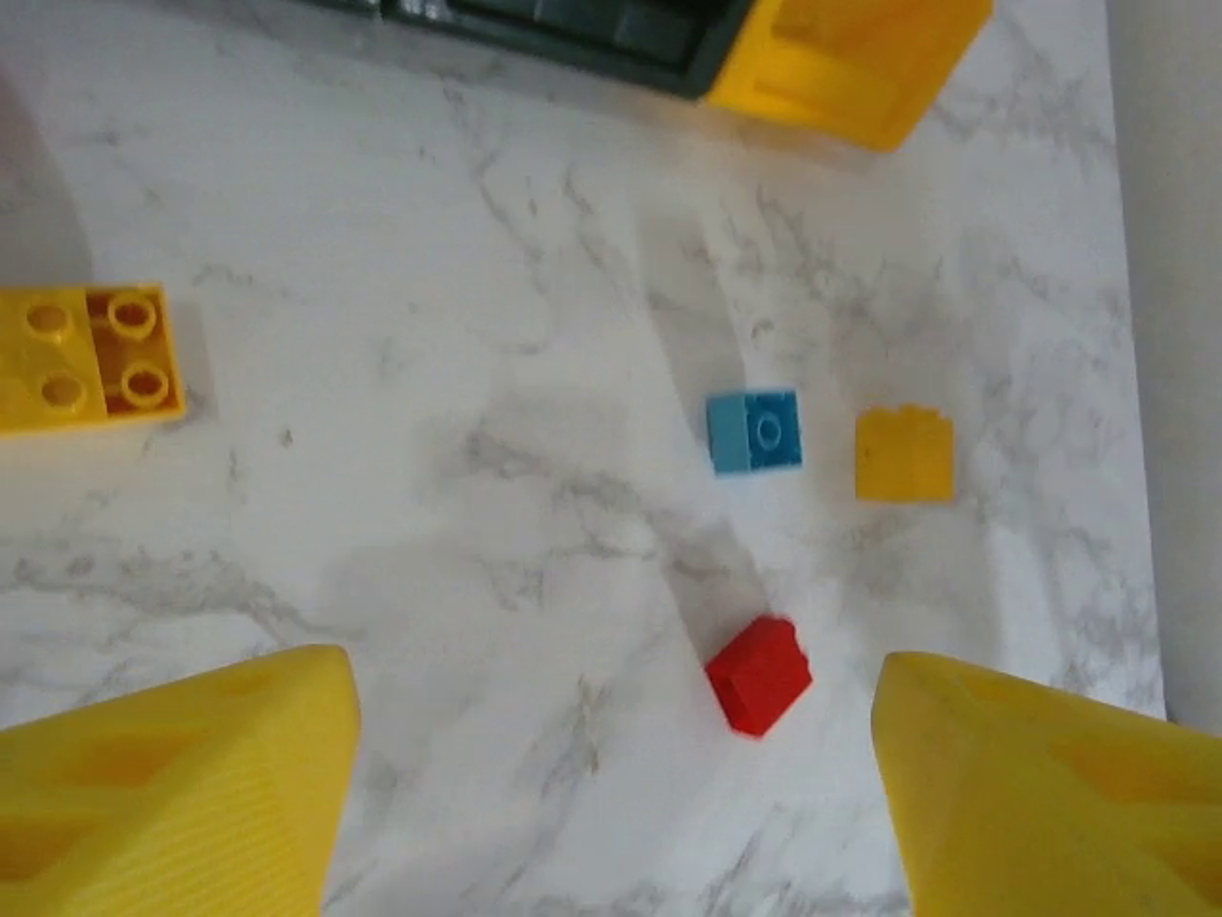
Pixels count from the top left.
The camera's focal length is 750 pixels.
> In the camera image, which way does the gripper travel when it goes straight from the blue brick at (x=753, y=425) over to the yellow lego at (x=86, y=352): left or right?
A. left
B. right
A
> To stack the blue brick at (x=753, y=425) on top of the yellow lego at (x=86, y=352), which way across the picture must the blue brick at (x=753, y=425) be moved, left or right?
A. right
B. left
B
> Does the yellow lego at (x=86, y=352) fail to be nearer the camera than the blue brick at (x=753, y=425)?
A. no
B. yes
A
